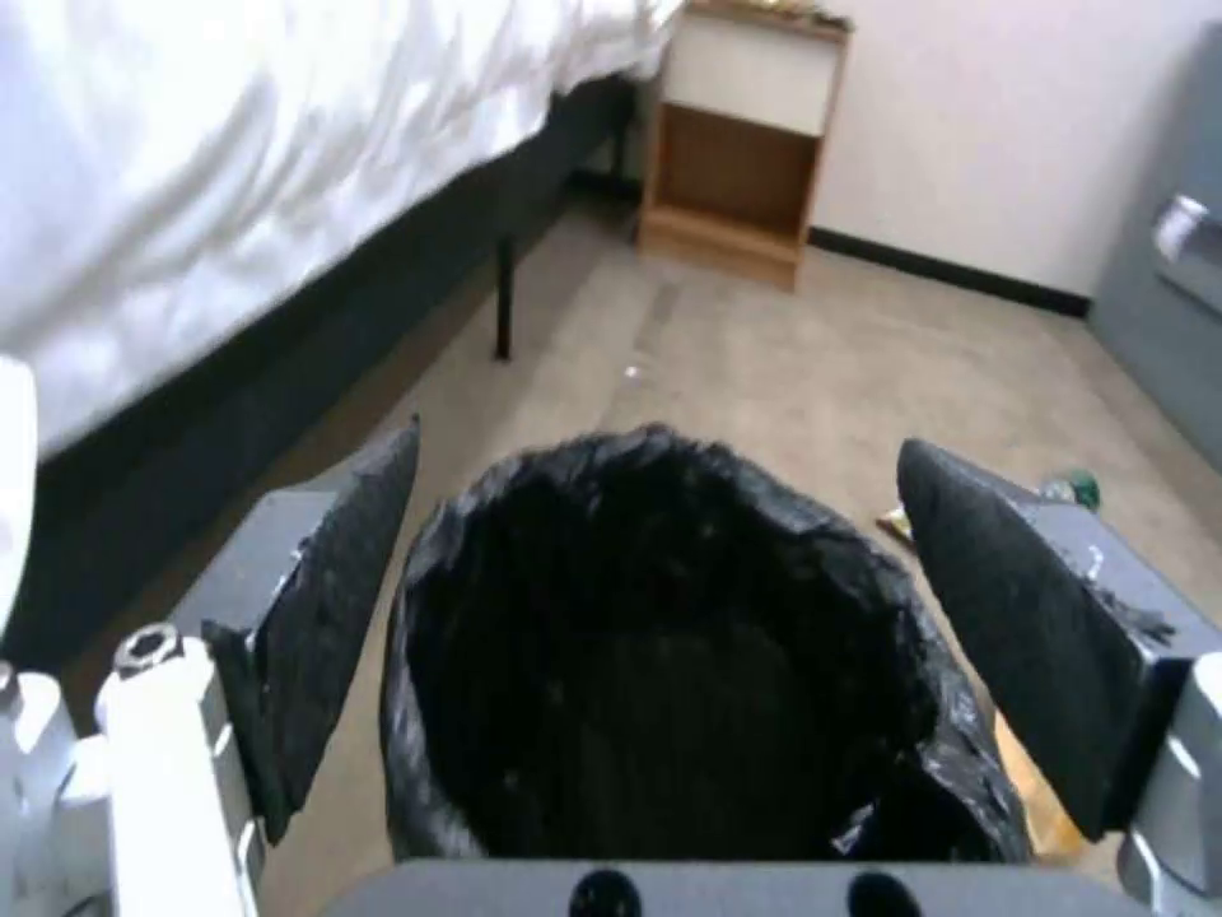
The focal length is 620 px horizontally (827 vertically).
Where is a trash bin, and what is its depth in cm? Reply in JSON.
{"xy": [656, 657], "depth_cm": 40.2}
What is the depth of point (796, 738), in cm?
36.1
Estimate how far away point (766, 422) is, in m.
1.055
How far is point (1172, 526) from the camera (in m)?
1.019
